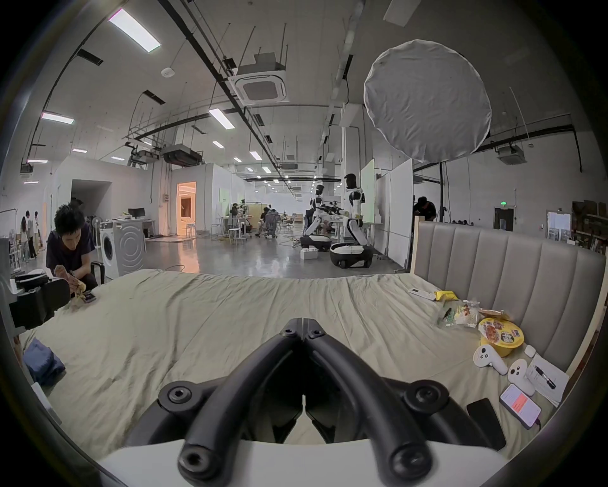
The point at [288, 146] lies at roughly 7.3 meters from the camera.
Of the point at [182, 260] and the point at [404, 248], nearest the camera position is the point at [404, 248].
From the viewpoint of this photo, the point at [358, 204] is 2.7 meters away.
